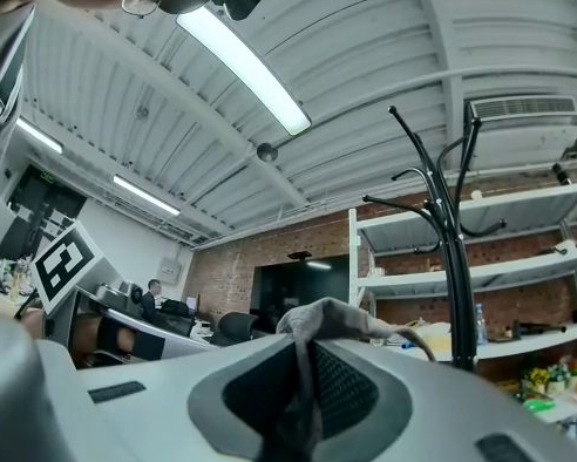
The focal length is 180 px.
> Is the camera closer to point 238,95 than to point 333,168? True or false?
True.
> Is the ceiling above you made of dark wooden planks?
No, it's white and ridged.
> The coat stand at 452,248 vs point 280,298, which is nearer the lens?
The coat stand at 452,248 is closest.
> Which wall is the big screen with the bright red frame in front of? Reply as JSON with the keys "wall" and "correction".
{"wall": "the brick wall", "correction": "The big screen is black, with no bright red frame."}
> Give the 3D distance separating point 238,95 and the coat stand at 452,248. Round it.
The distance is about 2.0 meters.
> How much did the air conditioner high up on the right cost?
I can't tell what it cost just from looking at it.
